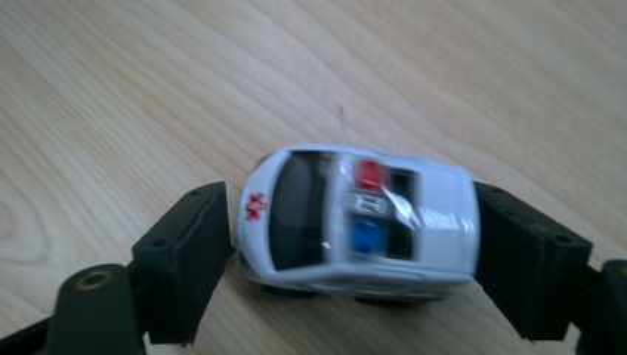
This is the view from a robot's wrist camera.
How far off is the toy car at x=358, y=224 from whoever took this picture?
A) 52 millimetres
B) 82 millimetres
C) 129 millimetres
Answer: B
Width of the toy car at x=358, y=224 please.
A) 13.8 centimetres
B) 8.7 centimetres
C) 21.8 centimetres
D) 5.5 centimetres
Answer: D
